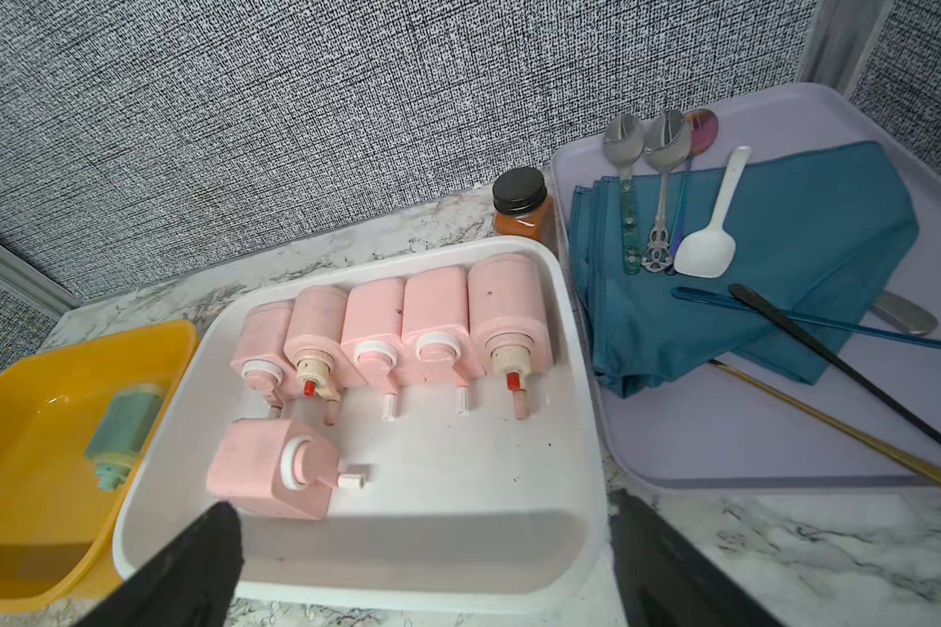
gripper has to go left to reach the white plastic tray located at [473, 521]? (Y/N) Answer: N
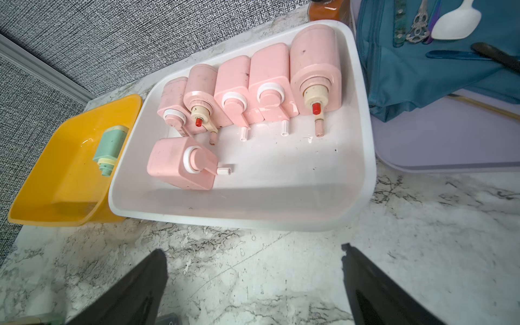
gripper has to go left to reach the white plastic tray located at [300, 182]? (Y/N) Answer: N
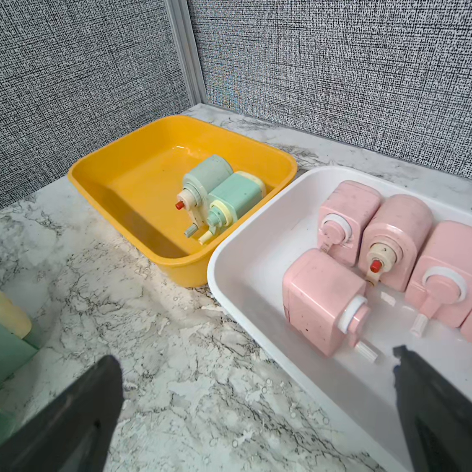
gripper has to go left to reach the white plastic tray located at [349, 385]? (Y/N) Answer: N
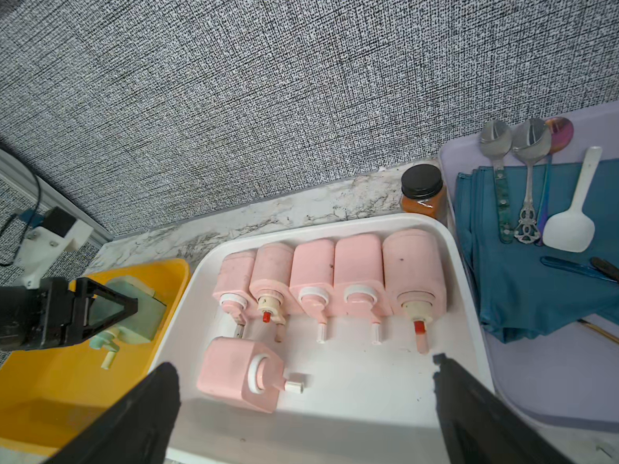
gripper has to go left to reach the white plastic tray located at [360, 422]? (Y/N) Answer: N
